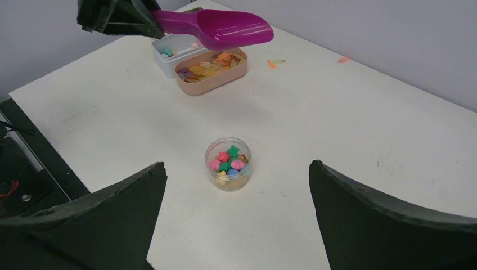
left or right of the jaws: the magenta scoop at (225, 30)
left
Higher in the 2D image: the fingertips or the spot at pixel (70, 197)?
the fingertips
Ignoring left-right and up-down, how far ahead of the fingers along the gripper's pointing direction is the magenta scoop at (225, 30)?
around 0.252 m
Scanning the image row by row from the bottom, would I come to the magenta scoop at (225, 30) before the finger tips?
no
